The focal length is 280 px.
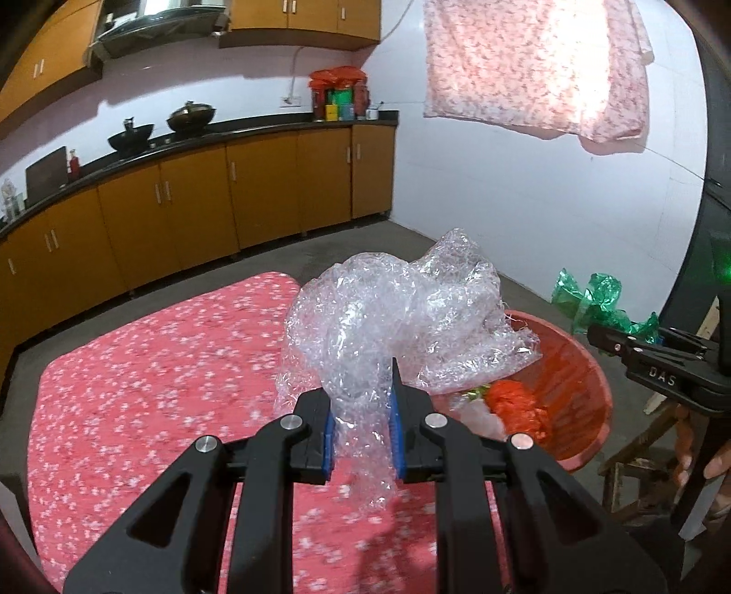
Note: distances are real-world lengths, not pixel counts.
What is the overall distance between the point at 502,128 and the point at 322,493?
160.3cm

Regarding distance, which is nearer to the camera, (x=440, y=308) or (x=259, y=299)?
(x=440, y=308)

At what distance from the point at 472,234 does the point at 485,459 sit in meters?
1.704

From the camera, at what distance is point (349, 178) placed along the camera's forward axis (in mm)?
1760

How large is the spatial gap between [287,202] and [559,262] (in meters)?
1.570

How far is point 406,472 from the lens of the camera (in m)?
0.061

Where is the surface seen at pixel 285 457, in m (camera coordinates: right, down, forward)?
(-0.020, 0.041, 0.062)

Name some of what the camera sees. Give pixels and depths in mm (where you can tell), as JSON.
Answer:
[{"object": "dark counter", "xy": [256, 130], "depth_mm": 1258}, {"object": "range hood", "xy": [155, 27]}]

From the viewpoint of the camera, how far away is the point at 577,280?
43.61 inches

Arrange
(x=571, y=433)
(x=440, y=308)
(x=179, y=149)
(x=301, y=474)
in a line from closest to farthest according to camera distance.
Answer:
1. (x=301, y=474)
2. (x=440, y=308)
3. (x=571, y=433)
4. (x=179, y=149)

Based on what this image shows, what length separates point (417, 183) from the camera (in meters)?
1.805

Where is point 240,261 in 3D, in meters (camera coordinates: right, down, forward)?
(-0.765, -0.219, 1.595)

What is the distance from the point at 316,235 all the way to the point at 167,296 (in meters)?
1.067

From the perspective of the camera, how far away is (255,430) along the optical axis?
23.9 cm

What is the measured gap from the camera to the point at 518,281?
1424 millimetres

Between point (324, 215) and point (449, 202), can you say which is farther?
point (324, 215)

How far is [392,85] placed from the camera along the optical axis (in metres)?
1.597

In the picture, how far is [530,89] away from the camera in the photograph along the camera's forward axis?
35.27 inches
